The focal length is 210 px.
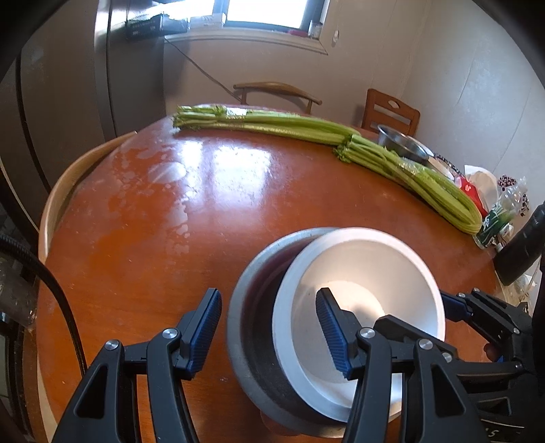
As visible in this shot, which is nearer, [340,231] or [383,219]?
[340,231]

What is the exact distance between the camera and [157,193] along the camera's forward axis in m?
0.251

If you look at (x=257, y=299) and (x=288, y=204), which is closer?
(x=257, y=299)

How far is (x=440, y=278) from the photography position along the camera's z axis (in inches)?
9.66

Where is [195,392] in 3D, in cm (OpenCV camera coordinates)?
(-6.0, 12.3, 12.6)

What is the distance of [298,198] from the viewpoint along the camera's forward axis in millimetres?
289

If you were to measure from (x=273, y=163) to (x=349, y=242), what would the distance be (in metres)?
0.257

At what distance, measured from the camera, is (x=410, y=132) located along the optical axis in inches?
38.81

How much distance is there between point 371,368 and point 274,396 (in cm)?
4.9

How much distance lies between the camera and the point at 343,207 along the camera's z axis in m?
0.298

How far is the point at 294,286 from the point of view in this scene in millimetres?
93

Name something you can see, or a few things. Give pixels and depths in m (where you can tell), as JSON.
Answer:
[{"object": "dark bottle", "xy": [521, 252]}, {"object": "round wooden table", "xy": [170, 218], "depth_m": 0.229}, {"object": "grey metal bowl", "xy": [248, 327], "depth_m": 0.100}, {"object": "steel bowl", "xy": [402, 143]}, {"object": "white bowl", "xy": [361, 293], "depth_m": 0.137}]

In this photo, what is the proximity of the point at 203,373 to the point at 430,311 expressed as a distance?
173 mm

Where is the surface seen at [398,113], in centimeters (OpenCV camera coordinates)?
(77.3, -75.3, 92.7)

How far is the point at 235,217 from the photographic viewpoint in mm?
247

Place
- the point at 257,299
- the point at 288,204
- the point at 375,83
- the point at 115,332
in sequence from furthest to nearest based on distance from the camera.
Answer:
the point at 375,83 > the point at 288,204 > the point at 115,332 > the point at 257,299

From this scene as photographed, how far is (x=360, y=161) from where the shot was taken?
1.279 ft

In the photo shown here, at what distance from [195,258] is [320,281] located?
0.426 feet
